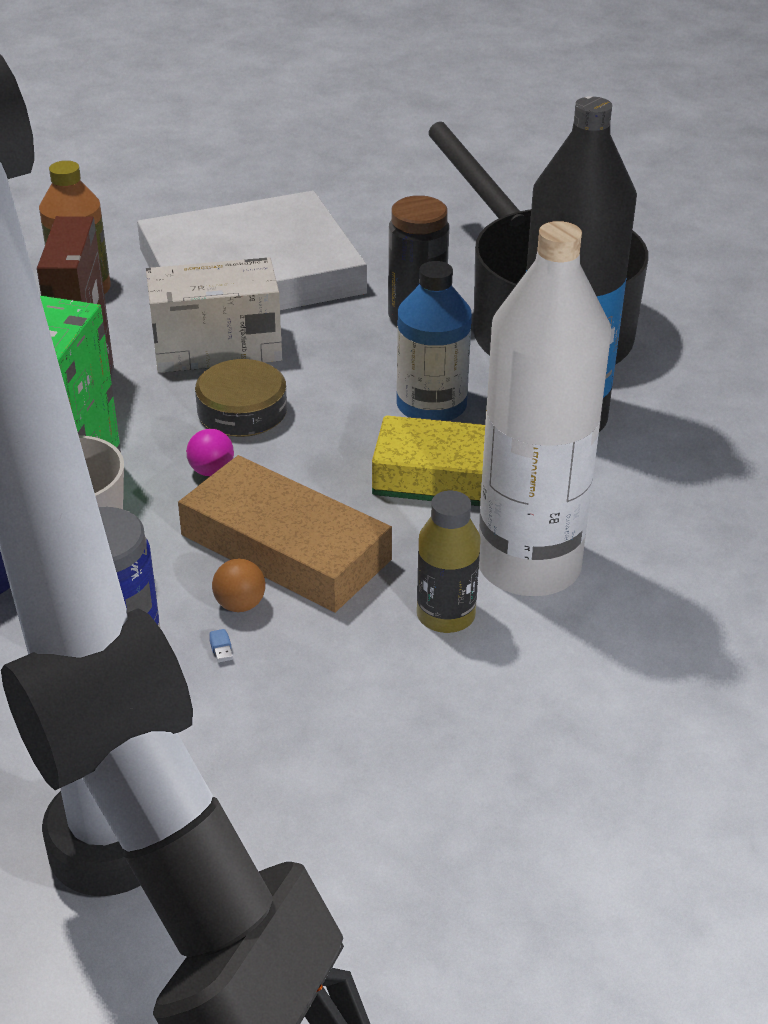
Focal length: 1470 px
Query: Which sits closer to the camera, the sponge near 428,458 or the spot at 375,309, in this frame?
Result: sponge near 428,458
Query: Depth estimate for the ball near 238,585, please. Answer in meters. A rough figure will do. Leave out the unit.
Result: 1.2
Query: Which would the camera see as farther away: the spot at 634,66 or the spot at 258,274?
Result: spot at 634,66
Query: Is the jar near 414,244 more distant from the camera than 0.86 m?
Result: Yes
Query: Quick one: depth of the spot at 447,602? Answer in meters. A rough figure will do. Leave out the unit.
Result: 1.1
